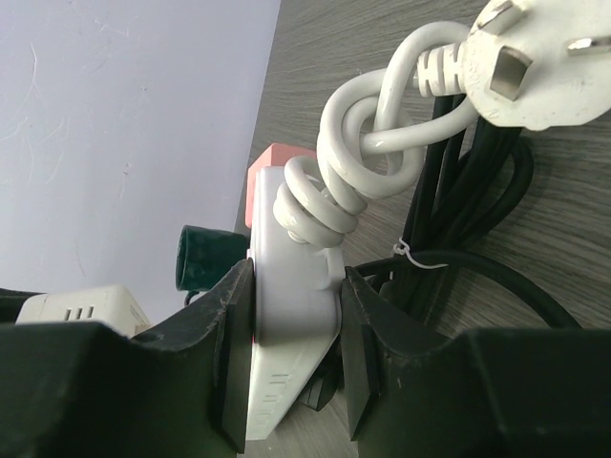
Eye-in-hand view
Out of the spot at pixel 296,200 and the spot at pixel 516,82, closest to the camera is the spot at pixel 516,82.
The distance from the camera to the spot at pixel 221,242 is forty-nine centimetres.
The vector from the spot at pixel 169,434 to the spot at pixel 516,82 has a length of ten centimetres.
